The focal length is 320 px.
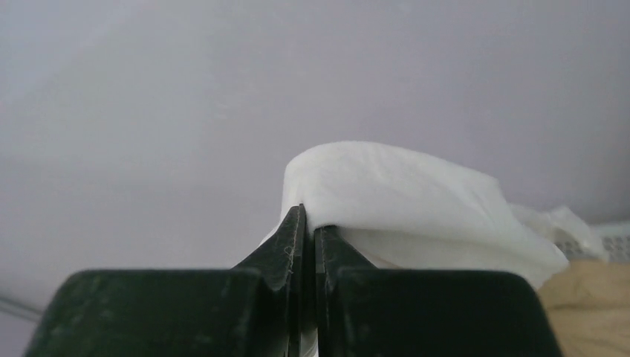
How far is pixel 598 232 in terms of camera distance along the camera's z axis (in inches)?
16.54

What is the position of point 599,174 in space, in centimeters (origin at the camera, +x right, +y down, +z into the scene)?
(35.2, -0.7, 39.7)

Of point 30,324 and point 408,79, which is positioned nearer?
point 408,79

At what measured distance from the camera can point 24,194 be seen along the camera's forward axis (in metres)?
0.47

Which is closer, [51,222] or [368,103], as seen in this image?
[368,103]

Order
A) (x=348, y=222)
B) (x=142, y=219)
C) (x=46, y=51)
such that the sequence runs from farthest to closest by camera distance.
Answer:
(x=142, y=219), (x=46, y=51), (x=348, y=222)

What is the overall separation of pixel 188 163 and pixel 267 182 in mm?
103

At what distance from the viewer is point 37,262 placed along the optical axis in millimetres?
603

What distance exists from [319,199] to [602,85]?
34.4 centimetres

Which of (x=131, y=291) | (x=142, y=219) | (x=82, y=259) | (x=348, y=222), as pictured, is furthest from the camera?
(x=82, y=259)

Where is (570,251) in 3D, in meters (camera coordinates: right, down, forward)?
(0.349, 0.098, 0.438)

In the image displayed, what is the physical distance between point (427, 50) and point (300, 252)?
27.1 cm

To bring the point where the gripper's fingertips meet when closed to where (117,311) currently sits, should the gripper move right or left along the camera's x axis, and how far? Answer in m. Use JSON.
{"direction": "left", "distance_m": 0.017}

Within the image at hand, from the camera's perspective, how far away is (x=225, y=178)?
0.43 m

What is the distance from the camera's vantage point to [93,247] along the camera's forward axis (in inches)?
22.02

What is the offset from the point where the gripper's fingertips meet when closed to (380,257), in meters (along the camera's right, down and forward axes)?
(0.035, 0.022, 0.009)

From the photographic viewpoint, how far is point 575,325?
413 millimetres

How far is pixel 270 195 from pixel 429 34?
0.28 meters

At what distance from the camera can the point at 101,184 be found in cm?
44.6

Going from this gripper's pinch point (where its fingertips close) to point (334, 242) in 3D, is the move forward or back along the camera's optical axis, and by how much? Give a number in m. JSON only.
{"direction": "back", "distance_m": 0.051}

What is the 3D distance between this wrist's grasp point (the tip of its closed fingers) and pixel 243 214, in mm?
348

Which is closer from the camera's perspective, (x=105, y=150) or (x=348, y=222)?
(x=348, y=222)

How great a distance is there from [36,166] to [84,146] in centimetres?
9.1

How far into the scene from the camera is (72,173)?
432 mm

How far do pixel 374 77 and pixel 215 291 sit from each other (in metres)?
0.32

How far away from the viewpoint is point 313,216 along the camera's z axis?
13.0 centimetres

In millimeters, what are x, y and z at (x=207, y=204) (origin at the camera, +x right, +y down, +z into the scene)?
(-159, 35, 465)
